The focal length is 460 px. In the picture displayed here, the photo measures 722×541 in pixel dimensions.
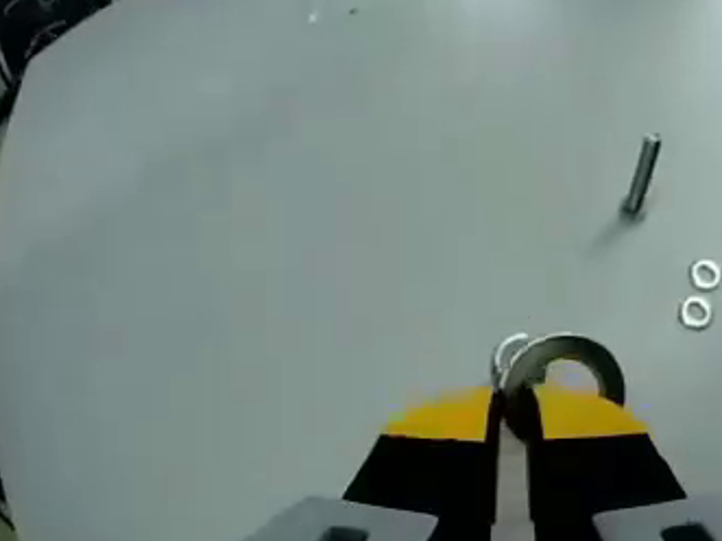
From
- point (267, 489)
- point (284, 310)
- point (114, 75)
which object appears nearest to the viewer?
point (267, 489)

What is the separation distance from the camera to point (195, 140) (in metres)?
0.370

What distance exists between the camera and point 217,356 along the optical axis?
0.835 feet

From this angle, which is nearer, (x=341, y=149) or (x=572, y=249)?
(x=572, y=249)

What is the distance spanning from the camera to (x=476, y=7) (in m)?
0.397

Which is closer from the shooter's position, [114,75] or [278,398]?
[278,398]

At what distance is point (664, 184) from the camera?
238 millimetres

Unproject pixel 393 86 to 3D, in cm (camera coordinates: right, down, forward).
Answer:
(2.2, -14.6, 34.9)

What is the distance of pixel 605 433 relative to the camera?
0.079 metres

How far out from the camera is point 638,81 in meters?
0.291

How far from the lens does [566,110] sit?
291 millimetres

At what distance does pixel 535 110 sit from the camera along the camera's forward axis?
0.978 ft

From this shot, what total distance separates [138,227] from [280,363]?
17.3 cm

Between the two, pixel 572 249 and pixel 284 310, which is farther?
pixel 284 310

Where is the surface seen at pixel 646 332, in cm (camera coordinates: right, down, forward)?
(13.8, 3.7, 19.7)

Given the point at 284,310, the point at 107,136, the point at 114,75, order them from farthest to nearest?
the point at 114,75 → the point at 107,136 → the point at 284,310

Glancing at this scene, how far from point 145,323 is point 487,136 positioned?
264mm

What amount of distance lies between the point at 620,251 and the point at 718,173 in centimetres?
10.3

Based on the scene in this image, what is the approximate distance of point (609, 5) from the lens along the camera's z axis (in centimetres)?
36.2

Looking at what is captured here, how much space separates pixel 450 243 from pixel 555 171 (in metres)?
0.084

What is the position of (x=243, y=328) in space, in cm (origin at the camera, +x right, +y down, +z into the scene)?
(-6.9, 3.4, 26.1)

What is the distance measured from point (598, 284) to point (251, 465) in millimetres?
203

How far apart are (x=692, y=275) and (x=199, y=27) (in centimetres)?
59.7
